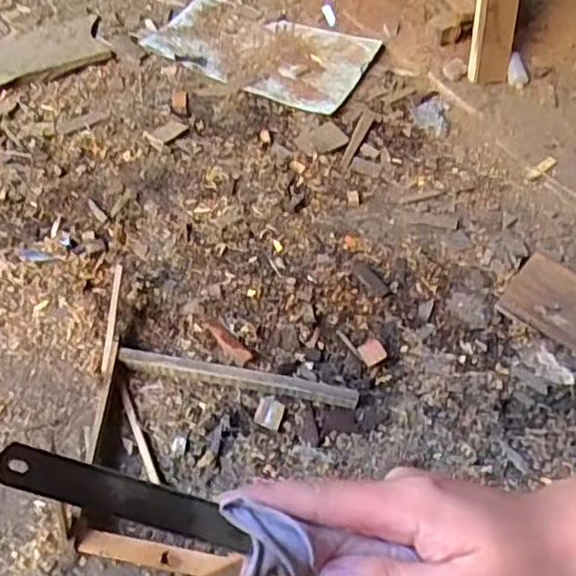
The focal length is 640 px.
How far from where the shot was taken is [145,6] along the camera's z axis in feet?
6.026

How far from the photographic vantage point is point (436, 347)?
1141mm

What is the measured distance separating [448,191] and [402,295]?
0.319 metres

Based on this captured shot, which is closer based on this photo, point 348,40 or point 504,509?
point 504,509

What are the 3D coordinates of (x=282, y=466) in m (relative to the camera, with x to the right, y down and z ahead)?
(-0.009, 0.278, 1.010)

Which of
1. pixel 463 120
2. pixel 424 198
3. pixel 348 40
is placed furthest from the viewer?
pixel 348 40

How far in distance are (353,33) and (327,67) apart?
185 millimetres

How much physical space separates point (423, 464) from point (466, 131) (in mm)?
856

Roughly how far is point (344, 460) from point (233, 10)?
4.513 feet

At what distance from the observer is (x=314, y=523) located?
0.969 ft

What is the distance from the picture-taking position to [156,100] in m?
1.546

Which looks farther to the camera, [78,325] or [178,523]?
[78,325]

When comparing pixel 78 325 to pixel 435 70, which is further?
pixel 435 70

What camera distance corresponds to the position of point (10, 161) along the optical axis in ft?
4.519

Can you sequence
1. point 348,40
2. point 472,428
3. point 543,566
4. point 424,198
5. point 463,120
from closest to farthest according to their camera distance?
point 543,566
point 472,428
point 424,198
point 463,120
point 348,40

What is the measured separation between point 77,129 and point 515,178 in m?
0.989

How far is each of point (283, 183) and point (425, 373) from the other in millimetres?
535

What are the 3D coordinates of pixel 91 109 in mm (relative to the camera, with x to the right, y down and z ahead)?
(-456, -416, 1490)

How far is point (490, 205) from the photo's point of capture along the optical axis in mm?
1384

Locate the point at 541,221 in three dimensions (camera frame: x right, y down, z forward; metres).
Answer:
(0.524, -0.138, 1.332)

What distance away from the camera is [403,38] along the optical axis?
1.739 metres

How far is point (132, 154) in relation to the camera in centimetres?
140.9

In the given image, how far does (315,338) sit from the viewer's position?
115.0 centimetres
